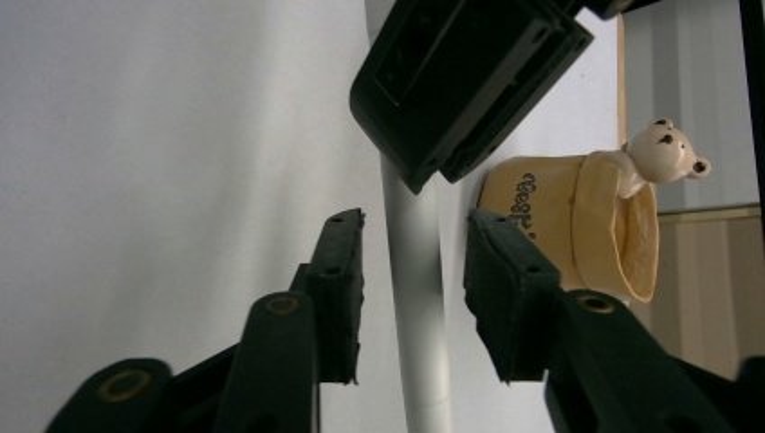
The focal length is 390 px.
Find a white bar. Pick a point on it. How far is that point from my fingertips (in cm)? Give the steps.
Where the fingertips would meet: pixel (412, 246), depth ≈ 11.2 cm
White bar: pixel (410, 210), depth ≈ 9.3 cm
Forward = object depth - fingertip depth = 9.3 - 11.2 = -1.9 cm
Right of the fingertips ≈ -0.2 cm
Down from the fingertips ≈ -1.0 cm
Total distance = √(forward² + right² + down²) = √((-1.9)² + (-0.2)² + (-1.0)²) = 2.2 cm
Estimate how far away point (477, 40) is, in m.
0.061
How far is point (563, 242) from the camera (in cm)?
18.7
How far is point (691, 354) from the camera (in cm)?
117.8
